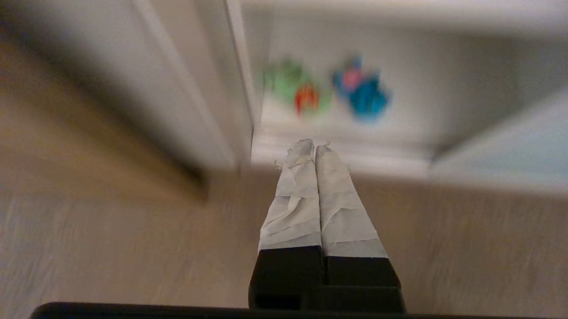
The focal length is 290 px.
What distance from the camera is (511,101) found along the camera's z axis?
865 mm

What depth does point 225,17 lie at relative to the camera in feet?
1.432

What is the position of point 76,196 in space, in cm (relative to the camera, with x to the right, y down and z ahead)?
(-54.7, 8.5, 75.3)

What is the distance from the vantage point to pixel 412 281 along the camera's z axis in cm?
78.9

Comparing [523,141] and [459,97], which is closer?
[523,141]

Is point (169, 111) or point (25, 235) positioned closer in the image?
point (169, 111)

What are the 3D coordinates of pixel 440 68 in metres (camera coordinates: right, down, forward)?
(0.484, -0.297, 0.885)

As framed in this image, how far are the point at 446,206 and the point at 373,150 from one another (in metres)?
0.283

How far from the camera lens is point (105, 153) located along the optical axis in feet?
1.237

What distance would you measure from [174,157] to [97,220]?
0.304 m

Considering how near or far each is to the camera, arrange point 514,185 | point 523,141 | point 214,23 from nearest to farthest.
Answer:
point 214,23
point 523,141
point 514,185

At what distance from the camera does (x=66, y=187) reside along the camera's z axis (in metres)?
0.642

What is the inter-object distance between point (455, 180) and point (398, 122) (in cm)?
23.6

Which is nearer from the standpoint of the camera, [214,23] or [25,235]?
[214,23]

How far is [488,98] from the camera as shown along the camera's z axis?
864mm

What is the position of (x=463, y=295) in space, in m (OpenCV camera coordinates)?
(0.490, 0.362, 0.782)

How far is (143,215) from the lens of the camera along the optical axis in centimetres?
81.1

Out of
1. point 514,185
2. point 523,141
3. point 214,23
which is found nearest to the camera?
point 214,23

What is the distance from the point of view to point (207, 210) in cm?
82.3

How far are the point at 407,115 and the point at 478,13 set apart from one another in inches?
22.86

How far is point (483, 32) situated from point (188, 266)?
115.0 centimetres

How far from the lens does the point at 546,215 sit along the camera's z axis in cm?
85.4

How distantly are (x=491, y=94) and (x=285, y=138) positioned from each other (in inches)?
25.31
